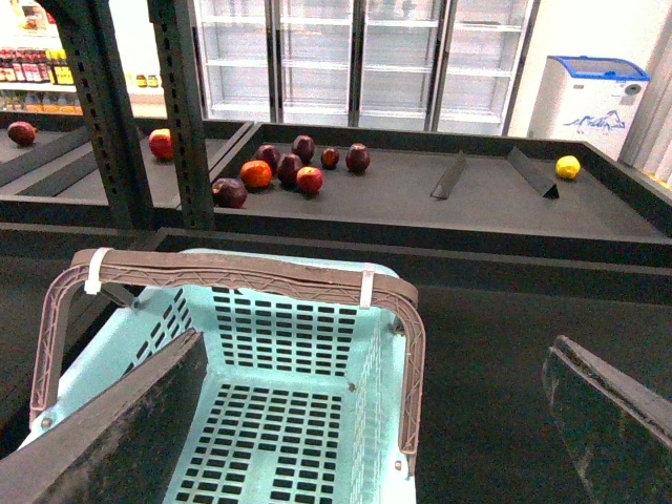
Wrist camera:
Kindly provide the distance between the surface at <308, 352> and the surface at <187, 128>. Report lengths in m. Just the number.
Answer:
0.447
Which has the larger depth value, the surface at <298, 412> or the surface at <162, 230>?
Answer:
surface at <162, 230>
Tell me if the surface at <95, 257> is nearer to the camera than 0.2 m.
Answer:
No
